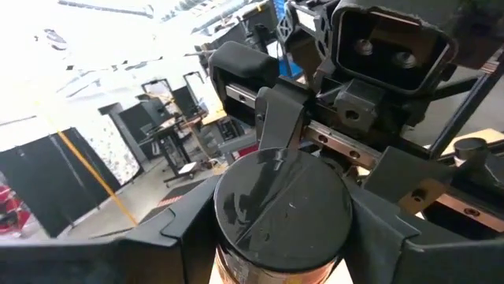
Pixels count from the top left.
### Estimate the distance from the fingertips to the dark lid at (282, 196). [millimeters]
26 mm

